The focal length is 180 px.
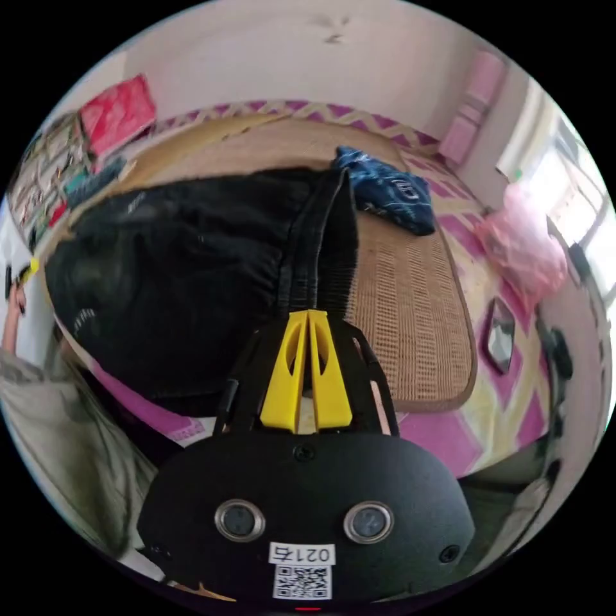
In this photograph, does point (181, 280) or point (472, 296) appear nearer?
point (181, 280)

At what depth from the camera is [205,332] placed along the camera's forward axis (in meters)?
0.260

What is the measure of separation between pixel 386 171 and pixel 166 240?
2.296 ft

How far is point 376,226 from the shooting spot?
1.471ft

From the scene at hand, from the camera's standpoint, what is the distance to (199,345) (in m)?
0.251

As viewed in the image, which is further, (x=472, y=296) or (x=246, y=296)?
(x=472, y=296)

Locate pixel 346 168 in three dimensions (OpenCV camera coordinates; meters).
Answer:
(0.101, -0.410, 0.402)

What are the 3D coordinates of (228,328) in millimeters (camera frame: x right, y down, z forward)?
(-126, 17, 266)

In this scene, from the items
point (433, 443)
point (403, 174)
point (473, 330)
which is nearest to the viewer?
point (433, 443)

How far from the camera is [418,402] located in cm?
26.3

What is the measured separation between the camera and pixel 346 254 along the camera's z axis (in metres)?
0.330

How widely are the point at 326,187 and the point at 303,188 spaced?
0.062 metres

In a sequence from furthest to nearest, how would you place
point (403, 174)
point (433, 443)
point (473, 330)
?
1. point (403, 174)
2. point (473, 330)
3. point (433, 443)

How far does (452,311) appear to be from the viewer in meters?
0.358

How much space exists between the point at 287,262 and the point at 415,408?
0.339m

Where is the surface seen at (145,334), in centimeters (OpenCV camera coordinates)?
(-28.5, 3.1, 24.0)

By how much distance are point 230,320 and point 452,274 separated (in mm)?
564

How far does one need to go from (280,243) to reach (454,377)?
44.2cm

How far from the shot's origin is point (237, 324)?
27.0cm

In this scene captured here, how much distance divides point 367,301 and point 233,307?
0.796ft

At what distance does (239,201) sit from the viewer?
15.63 inches

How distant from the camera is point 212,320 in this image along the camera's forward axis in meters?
0.268
